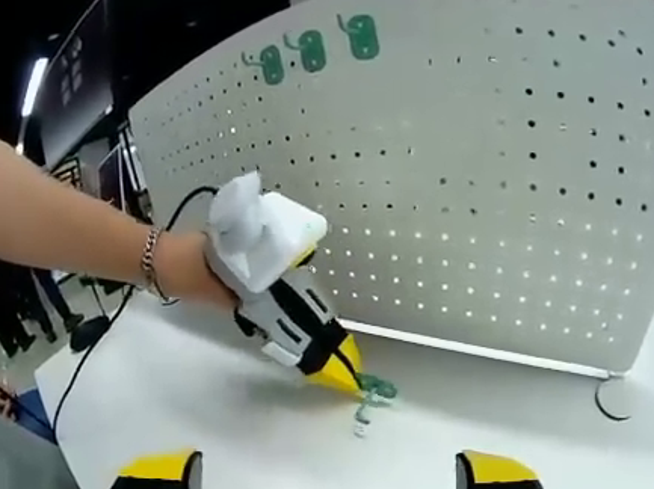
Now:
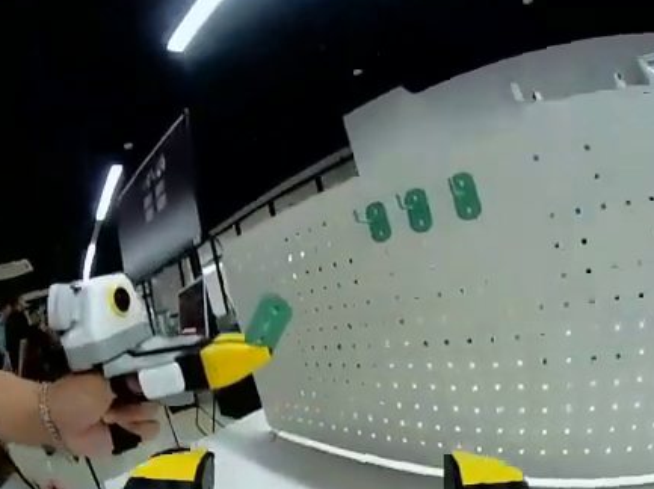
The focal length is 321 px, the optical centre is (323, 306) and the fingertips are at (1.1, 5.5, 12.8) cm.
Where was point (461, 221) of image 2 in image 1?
[356, 60]
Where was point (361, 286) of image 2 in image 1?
[256, 129]
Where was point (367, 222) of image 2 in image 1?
[260, 65]
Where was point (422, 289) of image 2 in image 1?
[314, 129]
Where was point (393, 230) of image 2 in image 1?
[286, 72]
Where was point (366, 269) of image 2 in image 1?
[260, 112]
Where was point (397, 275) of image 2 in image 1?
[292, 116]
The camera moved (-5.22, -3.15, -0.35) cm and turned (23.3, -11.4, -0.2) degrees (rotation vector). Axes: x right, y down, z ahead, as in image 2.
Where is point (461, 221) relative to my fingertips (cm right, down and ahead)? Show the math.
Same point in image 1: (356, 60)
Lens distortion: too large to triangulate
Estimated depth ≈ 27.7 cm
Right of the camera ≈ 13.1 cm
Down from the camera ≈ -8.1 cm
Offset = (right, down, depth) - fingertips = (13.1, -8.1, 27.7) - (1.1, 5.5, 12.8) = (12.0, -13.6, 14.9) cm
Would the fingertips close on that exact spot? no
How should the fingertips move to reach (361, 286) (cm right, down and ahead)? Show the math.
Same point in image 1: (256, 129)
Lens distortion: too large to triangulate
Estimated depth ≈ 37.8 cm
Right of the camera = (x - centre x) * depth / focal length = (361 - 323) * 37.8 / 321 = 4.5 cm
Down from the camera = (y - centre y) * depth / focal length = (286 - 306) * 37.8 / 321 = -2.4 cm
Offset = (right, down, depth) - fingertips = (4.5, -2.4, 37.8) - (1.1, 5.5, 12.8) = (3.4, -7.9, 25.0) cm
Would the fingertips close on that exact spot? no
